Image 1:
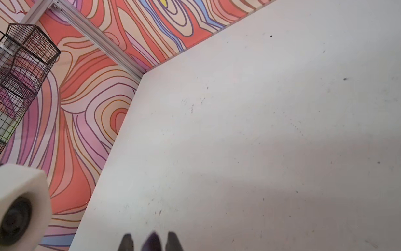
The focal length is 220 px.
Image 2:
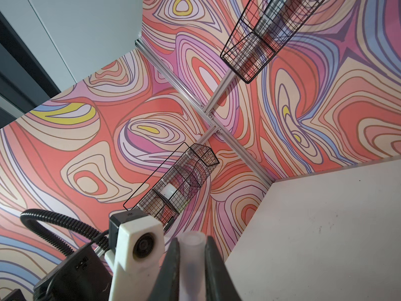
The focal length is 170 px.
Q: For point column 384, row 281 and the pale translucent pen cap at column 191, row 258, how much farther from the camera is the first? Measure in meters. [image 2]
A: The gap is 0.216 meters.
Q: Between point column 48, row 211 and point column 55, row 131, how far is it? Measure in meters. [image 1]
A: They're about 0.589 meters apart.
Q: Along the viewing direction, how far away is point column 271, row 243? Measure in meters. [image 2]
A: The camera is 0.540 meters from point column 271, row 243.
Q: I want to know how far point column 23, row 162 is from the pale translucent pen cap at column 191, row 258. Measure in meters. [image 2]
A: Roughly 0.823 meters in a straight line.
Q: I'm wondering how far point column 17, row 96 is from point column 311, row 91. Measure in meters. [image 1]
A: Roughly 0.630 meters.
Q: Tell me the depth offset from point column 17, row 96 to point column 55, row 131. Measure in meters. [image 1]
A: by 0.083 meters
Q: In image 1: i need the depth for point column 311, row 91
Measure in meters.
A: It's roughly 0.321 meters from the lens.
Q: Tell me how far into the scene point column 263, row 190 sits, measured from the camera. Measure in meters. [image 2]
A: Somewhere near 0.854 meters.
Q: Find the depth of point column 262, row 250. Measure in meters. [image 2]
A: It's roughly 0.543 meters from the lens.
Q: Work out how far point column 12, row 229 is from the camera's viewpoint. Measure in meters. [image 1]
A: 0.072 meters, roughly.
